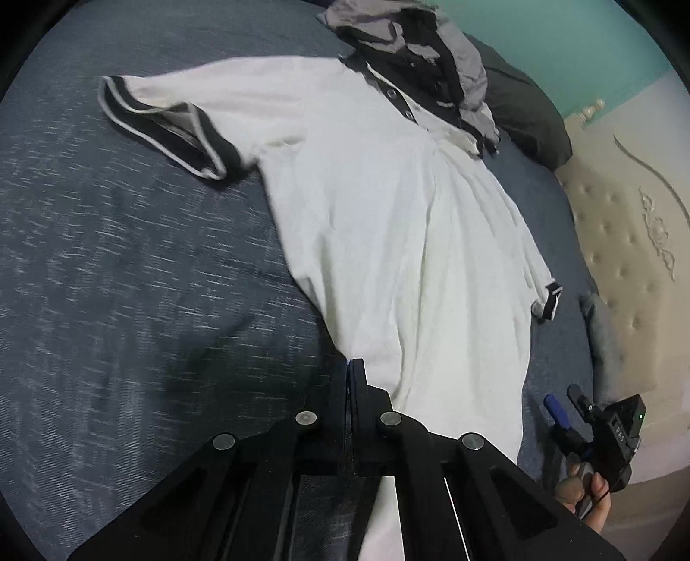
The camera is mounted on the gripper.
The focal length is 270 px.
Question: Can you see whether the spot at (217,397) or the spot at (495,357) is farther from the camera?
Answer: The spot at (495,357).

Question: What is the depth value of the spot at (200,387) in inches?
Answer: 4.2in.

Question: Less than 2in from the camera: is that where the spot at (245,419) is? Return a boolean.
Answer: False

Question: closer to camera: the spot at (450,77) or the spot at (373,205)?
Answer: The spot at (373,205).

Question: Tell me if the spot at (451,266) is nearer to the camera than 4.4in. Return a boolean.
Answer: False

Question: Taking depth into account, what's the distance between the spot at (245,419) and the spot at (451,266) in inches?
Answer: 7.7in.

